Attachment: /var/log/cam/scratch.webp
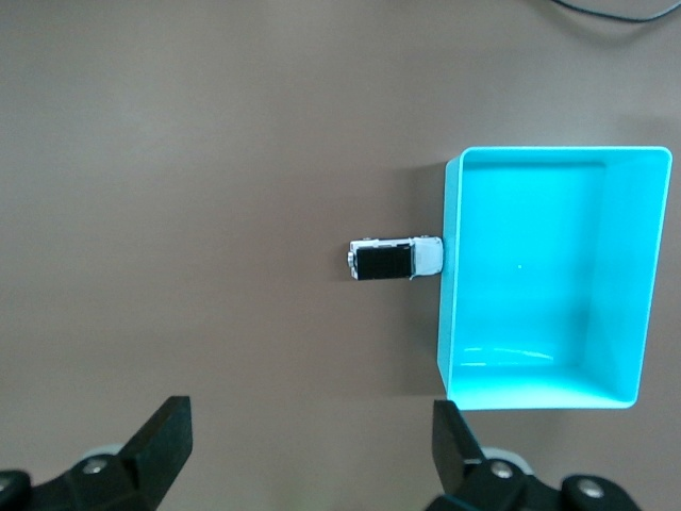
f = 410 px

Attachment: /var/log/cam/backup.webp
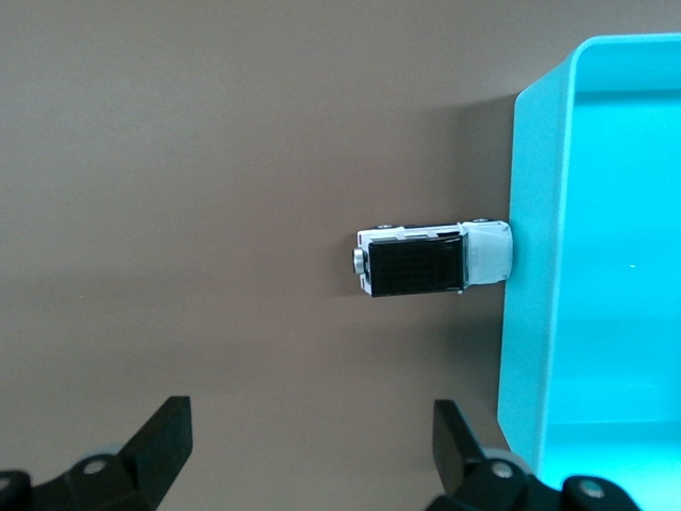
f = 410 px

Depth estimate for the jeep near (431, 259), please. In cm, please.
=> About 30.9 centimeters.
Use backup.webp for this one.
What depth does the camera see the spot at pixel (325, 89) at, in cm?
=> About 32.8 centimeters.
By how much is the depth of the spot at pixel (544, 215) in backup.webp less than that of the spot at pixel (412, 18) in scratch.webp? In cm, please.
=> 24.7 centimeters.
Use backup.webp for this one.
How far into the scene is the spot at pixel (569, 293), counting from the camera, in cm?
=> About 36.2 centimeters.
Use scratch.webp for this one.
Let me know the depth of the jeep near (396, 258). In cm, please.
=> About 53.3 centimeters.
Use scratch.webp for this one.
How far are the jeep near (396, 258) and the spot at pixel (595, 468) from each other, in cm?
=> About 48.3 centimeters.
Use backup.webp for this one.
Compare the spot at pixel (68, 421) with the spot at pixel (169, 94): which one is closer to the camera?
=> The spot at pixel (169, 94).
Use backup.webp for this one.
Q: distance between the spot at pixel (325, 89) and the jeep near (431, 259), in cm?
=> About 15.8 centimeters.
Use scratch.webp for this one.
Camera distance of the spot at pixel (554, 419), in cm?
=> About 62.8 centimeters.
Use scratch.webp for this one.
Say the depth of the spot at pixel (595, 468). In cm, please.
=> About 64.5 centimeters.
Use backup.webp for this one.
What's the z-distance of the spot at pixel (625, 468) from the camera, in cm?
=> About 34.0 centimeters.
